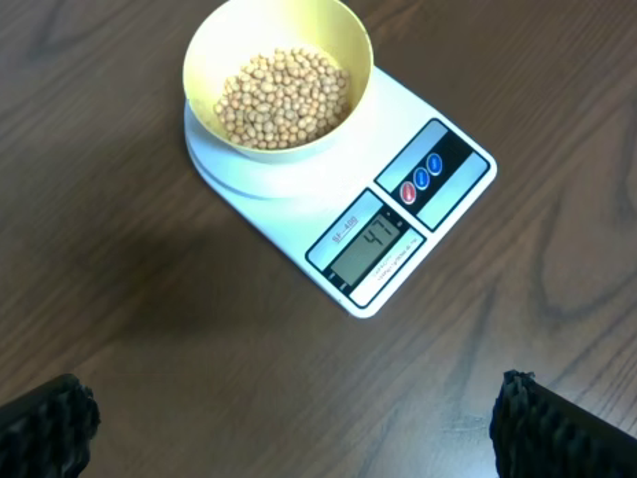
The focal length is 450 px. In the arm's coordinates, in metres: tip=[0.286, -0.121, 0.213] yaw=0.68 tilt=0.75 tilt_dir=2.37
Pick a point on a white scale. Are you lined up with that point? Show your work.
White scale: pixel (356, 208)
Spot straight below the gripper: (329, 388)
Error right in the image ≈ 0.021 m
Error up in the image ≈ 0.122 m
Image right, in the arm's axes = (cos(yaw), sin(yaw)) = (cos(0.68), sin(0.68)) = (0.778, 0.629)
Image up, in the arm's axes = (-sin(yaw), cos(yaw)) = (-0.629, 0.778)
Move = error right × image right + error up × image up = 0.021 × (0.778, 0.629) + 0.122 × (-0.629, 0.778) = (-0.060, 0.108) m
Goal = tip + move = (0.286, -0.121) + (-0.060, 0.108) = (0.226, -0.013) m
Length of the move = √((-0.060)² + 0.108²) = 0.124 m
Lined up (within 0.02 m)? 0.124 ≥ 0.02, so no
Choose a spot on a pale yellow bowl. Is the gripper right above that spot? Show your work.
Pale yellow bowl: pixel (253, 26)
Spot straight below the gripper: (329, 388)
Error right in the image ≈ -0.047 m
Error up in the image ≈ 0.240 m
Image right, in the arm's axes = (cos(yaw), sin(yaw)) = (cos(0.68), sin(0.68)) = (0.778, 0.629)
Image up, in the arm's axes = (-sin(yaw), cos(yaw)) = (-0.629, 0.778)
Move = error right × image right + error up × image up = -0.047 × (0.778, 0.629) + 0.240 × (-0.629, 0.778) = (-0.188, 0.157) m
Goal = tip + move = (0.286, -0.121) + (-0.188, 0.157) = (0.098, 0.036) m
Length of the move = √((-0.188)² + 0.157²) = 0.245 m
Lined up (within 0.02 m)? 0.245 ≥ 0.02, so no
